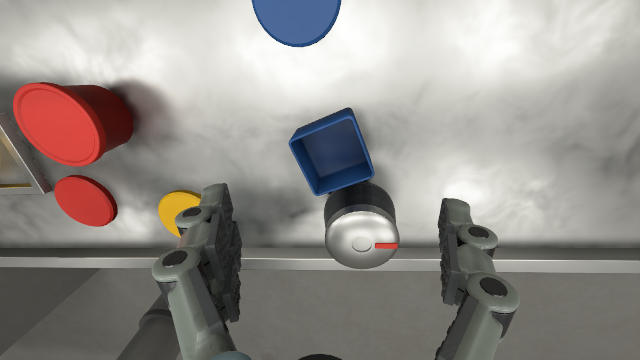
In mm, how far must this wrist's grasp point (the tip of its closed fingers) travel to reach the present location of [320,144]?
177

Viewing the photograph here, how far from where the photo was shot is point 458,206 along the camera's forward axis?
4.92 inches

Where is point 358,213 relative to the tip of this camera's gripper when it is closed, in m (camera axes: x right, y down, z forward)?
(0.035, 0.018, 0.134)

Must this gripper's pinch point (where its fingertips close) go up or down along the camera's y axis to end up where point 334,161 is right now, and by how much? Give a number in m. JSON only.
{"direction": "up", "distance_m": 0.044}

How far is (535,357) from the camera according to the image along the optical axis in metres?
1.795

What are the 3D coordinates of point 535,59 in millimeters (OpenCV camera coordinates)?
(223, -125, 254)

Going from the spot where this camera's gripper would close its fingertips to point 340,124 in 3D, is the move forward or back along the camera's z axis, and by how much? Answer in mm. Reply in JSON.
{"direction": "forward", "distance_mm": 151}

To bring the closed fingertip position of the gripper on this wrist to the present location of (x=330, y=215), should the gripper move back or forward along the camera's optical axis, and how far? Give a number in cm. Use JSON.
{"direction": "forward", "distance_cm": 16.5}

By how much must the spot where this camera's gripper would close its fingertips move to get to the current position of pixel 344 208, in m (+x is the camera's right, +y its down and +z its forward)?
(0.021, 0.014, 0.148)

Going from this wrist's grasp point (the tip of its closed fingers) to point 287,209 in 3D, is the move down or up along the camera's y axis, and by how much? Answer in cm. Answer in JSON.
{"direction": "down", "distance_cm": 2.4}

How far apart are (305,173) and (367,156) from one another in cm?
7.2

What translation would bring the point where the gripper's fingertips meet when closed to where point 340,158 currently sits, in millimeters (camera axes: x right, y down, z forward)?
(18, -47, 171)

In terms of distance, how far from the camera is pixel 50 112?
0.263m

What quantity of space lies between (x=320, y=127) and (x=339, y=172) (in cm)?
8.2

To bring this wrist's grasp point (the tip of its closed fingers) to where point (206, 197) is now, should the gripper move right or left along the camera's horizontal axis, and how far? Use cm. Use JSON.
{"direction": "left", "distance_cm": 6.6}

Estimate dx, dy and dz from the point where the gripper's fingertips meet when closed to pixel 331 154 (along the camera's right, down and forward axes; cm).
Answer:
(0.6, -5.2, 16.9)

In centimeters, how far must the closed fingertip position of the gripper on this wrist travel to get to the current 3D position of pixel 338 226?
14.5

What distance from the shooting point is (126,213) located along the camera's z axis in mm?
392

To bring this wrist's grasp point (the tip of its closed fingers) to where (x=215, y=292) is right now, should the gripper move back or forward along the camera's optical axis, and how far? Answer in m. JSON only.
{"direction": "back", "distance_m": 0.041}

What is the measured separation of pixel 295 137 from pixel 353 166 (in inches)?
3.63
